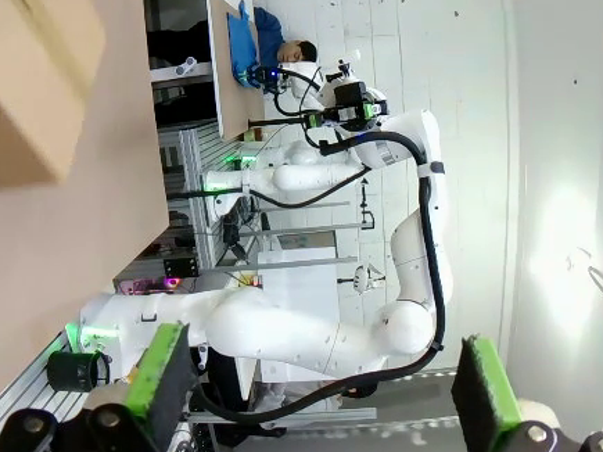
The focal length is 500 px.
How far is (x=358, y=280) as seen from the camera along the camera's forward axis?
3.089 metres

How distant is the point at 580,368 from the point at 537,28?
2.073m

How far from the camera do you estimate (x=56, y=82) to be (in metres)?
0.524

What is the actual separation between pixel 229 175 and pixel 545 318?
230.1cm

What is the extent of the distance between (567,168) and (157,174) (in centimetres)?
243.1

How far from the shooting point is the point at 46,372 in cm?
83.4

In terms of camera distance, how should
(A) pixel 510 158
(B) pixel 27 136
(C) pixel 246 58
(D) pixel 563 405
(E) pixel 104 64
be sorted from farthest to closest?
(A) pixel 510 158, (D) pixel 563 405, (C) pixel 246 58, (E) pixel 104 64, (B) pixel 27 136

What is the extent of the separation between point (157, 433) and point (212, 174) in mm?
1986

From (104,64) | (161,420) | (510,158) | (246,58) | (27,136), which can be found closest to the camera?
(161,420)

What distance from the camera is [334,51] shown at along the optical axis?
325.0 centimetres

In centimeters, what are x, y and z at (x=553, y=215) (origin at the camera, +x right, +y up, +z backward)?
(156.9, 5.9, -286.5)

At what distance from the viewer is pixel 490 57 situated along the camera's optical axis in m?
3.236

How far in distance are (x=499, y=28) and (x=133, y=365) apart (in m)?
3.268

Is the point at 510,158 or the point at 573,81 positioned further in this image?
the point at 510,158

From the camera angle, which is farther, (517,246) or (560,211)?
(517,246)

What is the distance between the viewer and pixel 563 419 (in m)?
2.738

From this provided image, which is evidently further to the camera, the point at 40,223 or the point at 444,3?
the point at 444,3

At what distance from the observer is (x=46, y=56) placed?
50.4 centimetres

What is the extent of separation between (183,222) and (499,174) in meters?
2.290

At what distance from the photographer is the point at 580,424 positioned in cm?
252.7

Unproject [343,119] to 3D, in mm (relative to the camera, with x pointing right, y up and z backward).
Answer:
(75, 191, -891)

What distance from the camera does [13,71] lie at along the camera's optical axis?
17.33 inches

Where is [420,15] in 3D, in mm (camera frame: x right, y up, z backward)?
(822, 1431, -3175)
